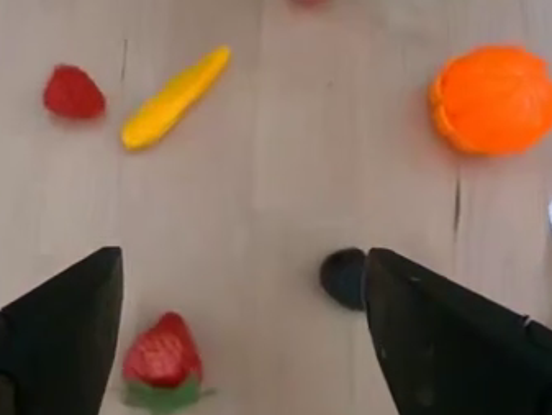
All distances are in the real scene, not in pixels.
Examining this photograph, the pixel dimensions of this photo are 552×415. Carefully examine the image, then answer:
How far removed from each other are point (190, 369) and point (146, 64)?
141 mm

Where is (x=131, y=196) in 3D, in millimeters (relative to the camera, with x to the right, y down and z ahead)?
(-63, -5, 226)

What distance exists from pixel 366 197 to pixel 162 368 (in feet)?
0.394

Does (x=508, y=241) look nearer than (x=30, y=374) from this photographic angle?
No

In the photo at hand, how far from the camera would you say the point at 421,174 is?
26.2 cm

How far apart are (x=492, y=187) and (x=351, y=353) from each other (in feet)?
0.349

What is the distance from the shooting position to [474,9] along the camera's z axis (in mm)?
300

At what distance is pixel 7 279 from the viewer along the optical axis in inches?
8.02

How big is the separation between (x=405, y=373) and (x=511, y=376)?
0.025 metres

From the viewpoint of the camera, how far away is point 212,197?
0.771 ft

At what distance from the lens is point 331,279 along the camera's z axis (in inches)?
8.97

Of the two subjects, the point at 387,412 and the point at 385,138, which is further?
the point at 385,138

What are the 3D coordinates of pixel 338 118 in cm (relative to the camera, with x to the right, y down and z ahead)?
(2.9, -4.3, 26.1)

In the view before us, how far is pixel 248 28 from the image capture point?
26.5 centimetres

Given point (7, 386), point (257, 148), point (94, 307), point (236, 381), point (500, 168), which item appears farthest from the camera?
point (500, 168)

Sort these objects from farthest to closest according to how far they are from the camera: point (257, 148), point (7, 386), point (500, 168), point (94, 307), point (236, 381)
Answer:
point (500, 168) > point (257, 148) > point (236, 381) > point (94, 307) > point (7, 386)

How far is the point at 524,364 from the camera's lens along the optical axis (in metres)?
0.069

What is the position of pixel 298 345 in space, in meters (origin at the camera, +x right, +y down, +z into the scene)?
(0.008, 0.056, 0.225)

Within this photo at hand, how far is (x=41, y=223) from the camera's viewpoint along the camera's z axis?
0.214 metres

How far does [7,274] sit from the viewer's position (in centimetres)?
20.4

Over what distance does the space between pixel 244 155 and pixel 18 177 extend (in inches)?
4.00

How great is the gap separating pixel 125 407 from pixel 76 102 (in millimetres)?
128

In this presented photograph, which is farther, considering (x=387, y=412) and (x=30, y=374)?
(x=387, y=412)
